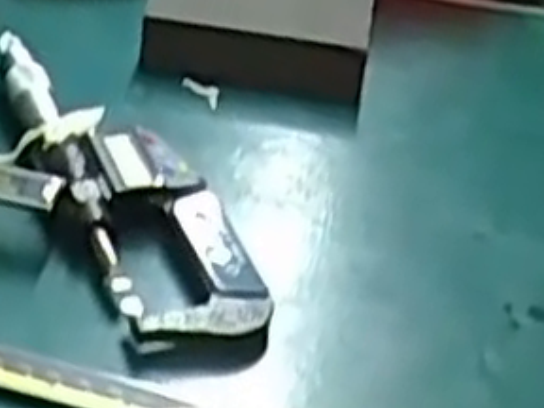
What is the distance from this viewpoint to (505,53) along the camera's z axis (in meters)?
0.609

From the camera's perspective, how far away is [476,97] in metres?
0.576

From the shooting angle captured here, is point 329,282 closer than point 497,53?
Yes

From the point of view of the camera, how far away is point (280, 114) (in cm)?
54.8

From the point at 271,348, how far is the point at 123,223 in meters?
0.069

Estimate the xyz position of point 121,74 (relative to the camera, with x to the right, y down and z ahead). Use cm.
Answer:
(-6.3, -5.5, 55.6)

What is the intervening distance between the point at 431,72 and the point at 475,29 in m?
0.058

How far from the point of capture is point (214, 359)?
43.1cm

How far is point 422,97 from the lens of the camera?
0.573 metres

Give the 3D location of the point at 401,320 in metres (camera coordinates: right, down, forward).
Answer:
(0.044, 0.040, 0.456)

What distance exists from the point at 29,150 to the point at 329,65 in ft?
0.472

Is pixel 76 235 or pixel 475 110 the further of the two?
pixel 475 110

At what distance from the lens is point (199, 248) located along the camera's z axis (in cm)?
46.5

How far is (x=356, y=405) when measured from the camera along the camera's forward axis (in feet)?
1.361

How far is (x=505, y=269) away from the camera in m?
0.483

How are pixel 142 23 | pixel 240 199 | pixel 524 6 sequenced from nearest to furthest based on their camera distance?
pixel 240 199
pixel 142 23
pixel 524 6

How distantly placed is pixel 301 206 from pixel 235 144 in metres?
0.047

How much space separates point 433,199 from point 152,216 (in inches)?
4.44

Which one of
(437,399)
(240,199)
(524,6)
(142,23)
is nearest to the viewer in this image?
(437,399)

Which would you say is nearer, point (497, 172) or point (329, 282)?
point (329, 282)

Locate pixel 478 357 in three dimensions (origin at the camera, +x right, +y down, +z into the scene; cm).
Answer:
(6.9, 5.1, 44.5)

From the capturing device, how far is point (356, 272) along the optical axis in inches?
18.69

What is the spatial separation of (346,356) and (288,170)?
0.102 m
